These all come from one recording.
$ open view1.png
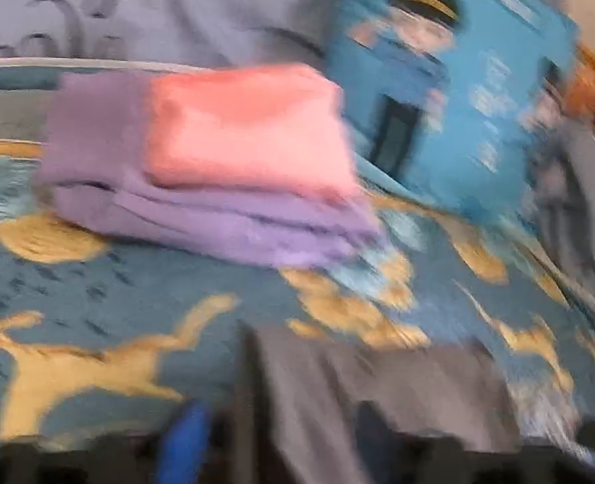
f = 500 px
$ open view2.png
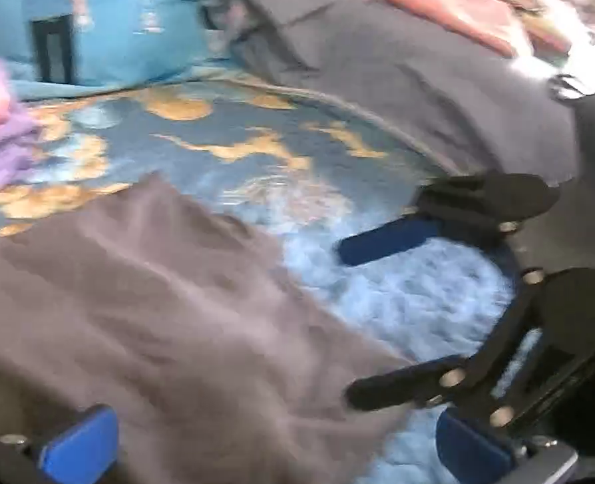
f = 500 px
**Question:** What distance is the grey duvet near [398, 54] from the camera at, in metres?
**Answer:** 0.633 m

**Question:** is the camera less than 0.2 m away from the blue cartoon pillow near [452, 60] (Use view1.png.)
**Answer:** no

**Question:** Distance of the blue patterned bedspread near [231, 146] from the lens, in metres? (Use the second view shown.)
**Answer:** 0.511 m

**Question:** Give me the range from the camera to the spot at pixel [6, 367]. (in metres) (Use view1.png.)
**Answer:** 0.230 m

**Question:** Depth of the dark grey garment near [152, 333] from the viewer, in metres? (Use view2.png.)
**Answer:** 0.252 m

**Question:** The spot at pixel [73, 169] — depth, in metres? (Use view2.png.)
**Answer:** 0.405 m

